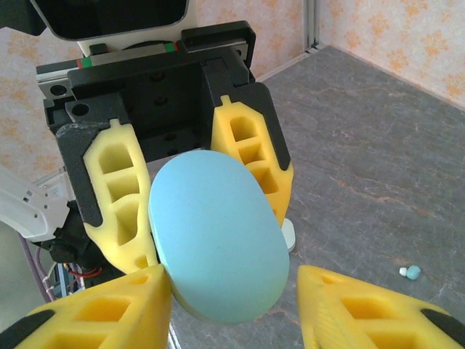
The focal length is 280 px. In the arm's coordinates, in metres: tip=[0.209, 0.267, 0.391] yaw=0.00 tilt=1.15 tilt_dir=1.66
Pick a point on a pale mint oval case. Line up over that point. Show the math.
Pale mint oval case: pixel (220, 243)
Where the gripper would land: (236, 279)
Gap right in the picture ≈ -0.004 m
Gap up in the picture ≈ 0.008 m
Picture right, in the arm's axes = (cos(yaw), sin(yaw)) = (cos(0.00), sin(0.00)) = (1.000, 0.000)
Picture up, in the arm's axes = (-sin(yaw), cos(yaw)) = (0.000, 1.000)
Move = gap right × picture right + gap up × picture up = -0.004 × (1.000, 0.000) + 0.008 × (0.000, 1.000) = (-0.004, 0.008) m
New position = tip + move = (0.209, 0.267) + (-0.004, 0.008) = (0.205, 0.275) m
Length of the move = √((-0.004)² + 0.008²) = 0.009 m
Lined up to begin with (within 0.02 m)? 0.009 < 0.02, so yes
